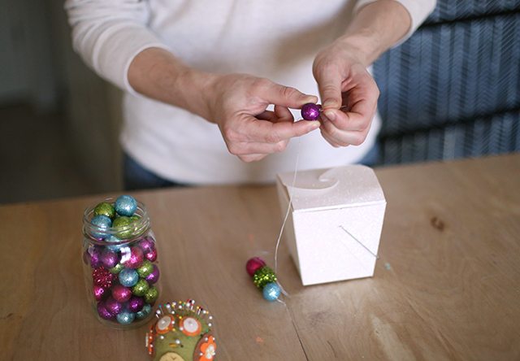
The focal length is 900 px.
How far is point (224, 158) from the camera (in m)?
1.127
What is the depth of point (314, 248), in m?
0.920
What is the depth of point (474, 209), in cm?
104.1
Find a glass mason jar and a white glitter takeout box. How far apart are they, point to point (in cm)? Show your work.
Glass mason jar: pixel (119, 263), depth ≈ 84.8 cm
White glitter takeout box: pixel (332, 222), depth ≈ 90.8 cm
Offset across the image ≈ 20.8 cm
Depth offset = 90.8 − 84.8 = 6.0 cm
Distance = √(offset across the image² + depth offset²) = √(20.8² + 6.0²) = 21.6 cm
